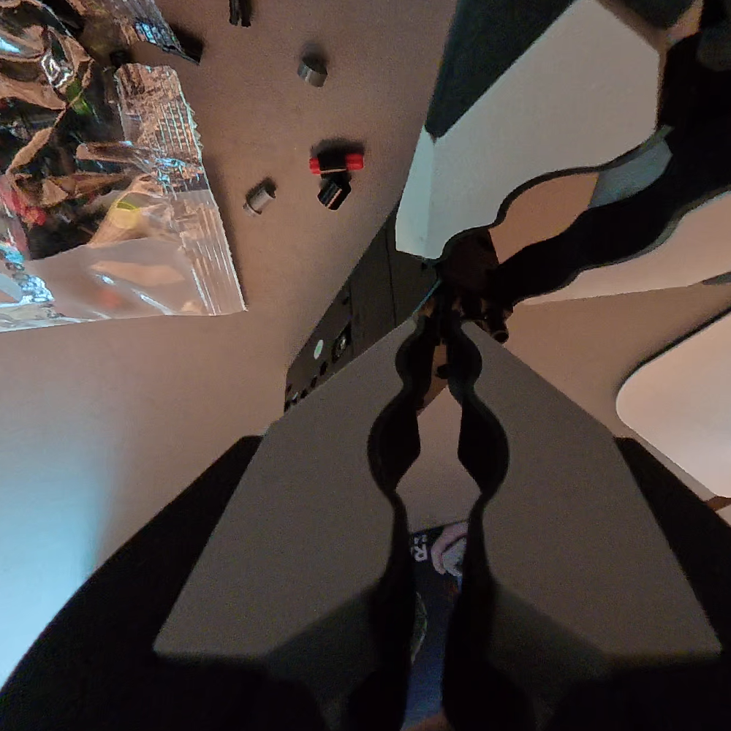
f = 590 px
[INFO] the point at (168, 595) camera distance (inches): 2.8
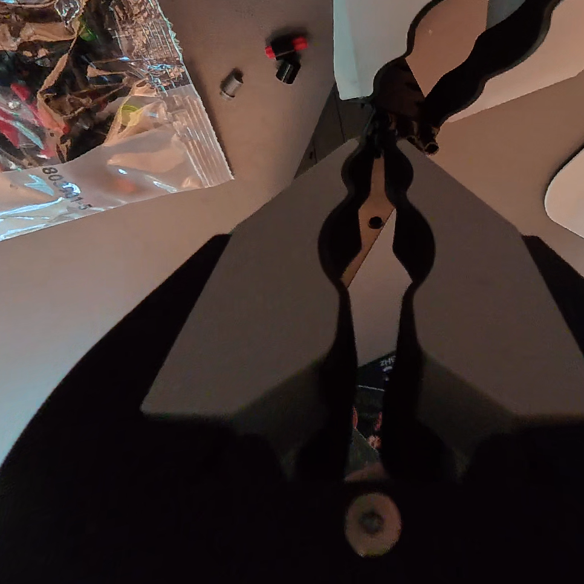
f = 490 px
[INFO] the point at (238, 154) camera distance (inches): 8.5
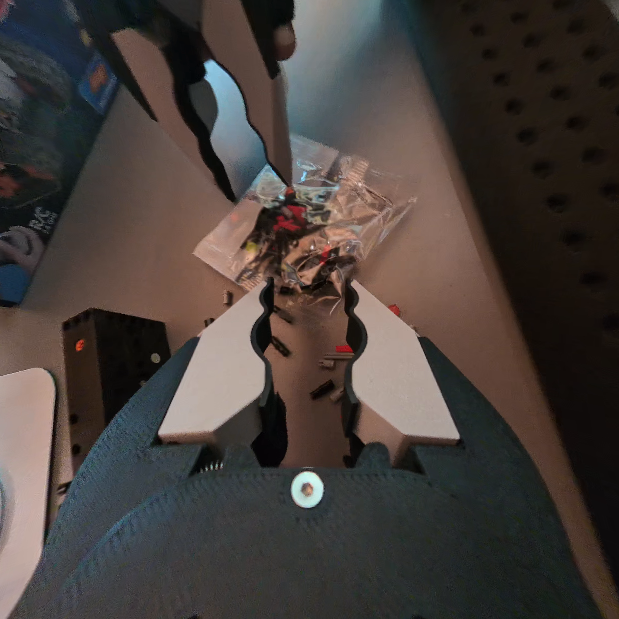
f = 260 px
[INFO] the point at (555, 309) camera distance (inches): 5.0
